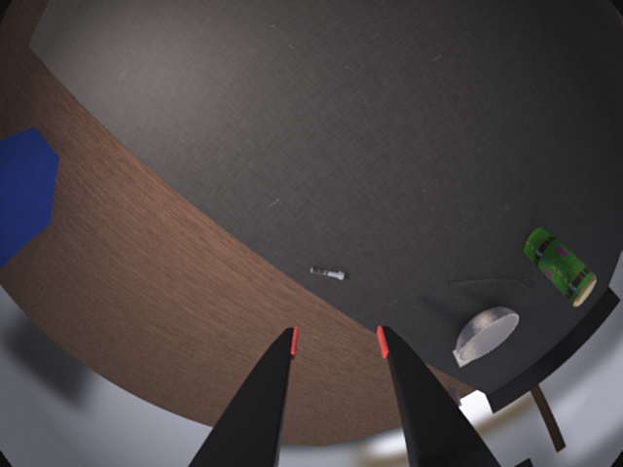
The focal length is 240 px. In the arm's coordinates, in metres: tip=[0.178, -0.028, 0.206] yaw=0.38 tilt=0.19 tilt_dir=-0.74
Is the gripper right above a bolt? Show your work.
Bolt: at (328, 272)
Going straight down, the gripper lands at: (320, 221)
Gap right in the picture ≈ 0.008 m
Gap up in the picture ≈ -0.060 m
Picture right, in the arm's axes = (cos(yaw), sin(yaw)) = (cos(0.38), sin(0.38)) = (0.929, 0.371)
Picture up, in the arm's axes = (-sin(yaw), cos(yaw)) = (-0.371, 0.929)
Move = gap right · picture right + gap up · picture up = 0.008 · (0.929, 0.371) + (-0.060) · (-0.371, 0.929) = (0.030, -0.053) m
New position = tip + move = (0.178, -0.028) + (0.030, -0.053) = (0.208, -0.081) m
Distance to move = √(0.030² + (-0.053)²) = 0.061 m
Lined up (within 0.02 m)? 0.061 ≥ 0.02, so no
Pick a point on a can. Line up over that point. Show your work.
Can: at (560, 266)
Going straight down, the gripper lands at: (320, 221)
Gap right in the picture ≈ 0.321 m
Gap up in the picture ≈ -0.034 m
Picture right, in the arm's axes = (cos(yaw), sin(yaw)) = (cos(0.38), sin(0.38)) = (0.929, 0.371)
Picture up, in the arm's axes = (-sin(yaw), cos(yaw)) = (-0.371, 0.929)
Move = gap right · picture right + gap up · picture up = 0.321 · (0.929, 0.371) + (-0.034) · (-0.371, 0.929) = (0.311, 0.088) m
New position = tip + move = (0.178, -0.028) + (0.311, 0.088) = (0.489, 0.060) m
Distance to move = √(0.311² + 0.088²) = 0.323 m
Already lined up (within 0.02 m)? 0.323 ≥ 0.02, so no
